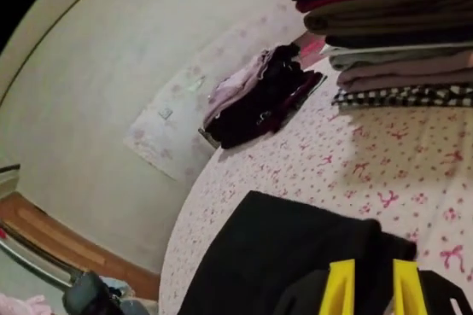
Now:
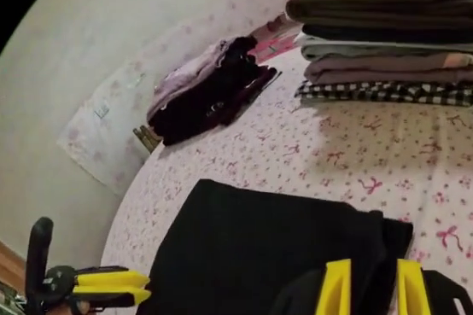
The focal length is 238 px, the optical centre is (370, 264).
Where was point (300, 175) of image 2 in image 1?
[328, 186]
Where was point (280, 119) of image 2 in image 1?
[319, 128]
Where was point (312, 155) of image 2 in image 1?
[342, 166]
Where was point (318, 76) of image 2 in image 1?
[349, 84]
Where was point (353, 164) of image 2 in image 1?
[375, 176]
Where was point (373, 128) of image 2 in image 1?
[399, 137]
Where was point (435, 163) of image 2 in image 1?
[453, 175]
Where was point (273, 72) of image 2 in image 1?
[319, 76]
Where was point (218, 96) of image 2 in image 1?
[266, 104]
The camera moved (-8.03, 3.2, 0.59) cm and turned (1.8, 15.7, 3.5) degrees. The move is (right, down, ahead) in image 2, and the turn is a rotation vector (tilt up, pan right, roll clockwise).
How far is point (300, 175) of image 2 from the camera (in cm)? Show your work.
Match in image 1: (328, 186)
Lens distortion: too large to triangulate
Depth by eye ≈ 40.3 cm
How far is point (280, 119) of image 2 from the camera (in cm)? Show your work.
Match in image 1: (319, 128)
Lens distortion: too large to triangulate
Depth by eye ≈ 51.9 cm
